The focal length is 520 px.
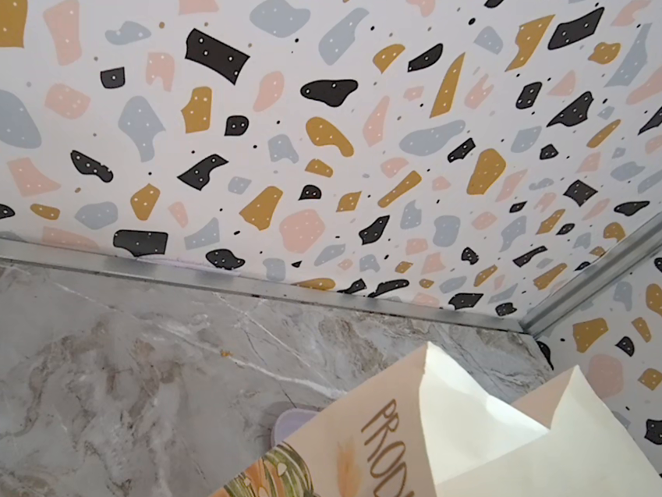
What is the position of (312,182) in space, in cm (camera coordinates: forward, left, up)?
(55.0, 2.5, 6.0)

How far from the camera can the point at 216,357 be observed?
47.5 cm

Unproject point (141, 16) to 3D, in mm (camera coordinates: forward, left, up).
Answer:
(366, 136, 152)

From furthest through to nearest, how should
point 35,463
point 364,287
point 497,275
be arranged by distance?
point 497,275, point 364,287, point 35,463

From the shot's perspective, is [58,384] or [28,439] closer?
[28,439]

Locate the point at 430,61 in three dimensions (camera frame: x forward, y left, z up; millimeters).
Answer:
(501, -78, 147)

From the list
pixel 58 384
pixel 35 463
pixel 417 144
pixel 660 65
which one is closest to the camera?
pixel 35 463

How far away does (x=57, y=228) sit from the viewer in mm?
458

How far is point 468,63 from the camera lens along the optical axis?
51.9cm

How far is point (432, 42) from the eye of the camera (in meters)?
0.487

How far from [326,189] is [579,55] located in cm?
25.2

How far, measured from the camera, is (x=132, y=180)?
0.457 metres

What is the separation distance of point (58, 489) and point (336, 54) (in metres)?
0.379

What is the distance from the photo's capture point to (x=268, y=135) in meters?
0.486

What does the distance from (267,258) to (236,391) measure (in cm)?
17.9

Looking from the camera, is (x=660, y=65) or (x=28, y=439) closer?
(x=28, y=439)

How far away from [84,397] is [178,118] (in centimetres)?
22.7

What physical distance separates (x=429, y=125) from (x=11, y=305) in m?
0.416

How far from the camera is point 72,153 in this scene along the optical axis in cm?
41.2

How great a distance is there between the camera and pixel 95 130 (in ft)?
1.342

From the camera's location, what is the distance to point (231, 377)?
472 mm

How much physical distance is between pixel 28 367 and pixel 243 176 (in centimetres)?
25.5

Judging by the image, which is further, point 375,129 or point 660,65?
point 660,65
